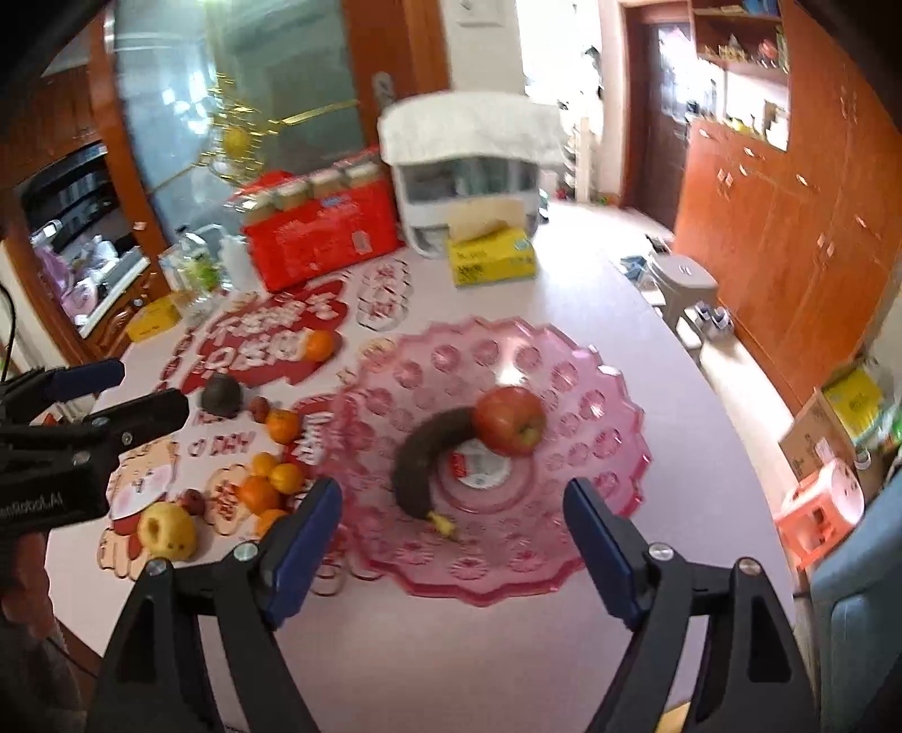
Question: Toward the pink plate at (x=514, y=546), how far does the apple at (x=508, y=416) need to go in each camera direction: left/right, up/down, forward/back?
[A] 0.0 cm right, 9.7 cm up, 4.6 cm back
[B] 0.0 cm right, 9.7 cm down, 4.6 cm back
Answer: B

Question: If the gripper fingers can only open to 10 cm, is the apple at (x=508, y=416) too wide to fit between them?
[A] No
[B] Yes
Answer: A

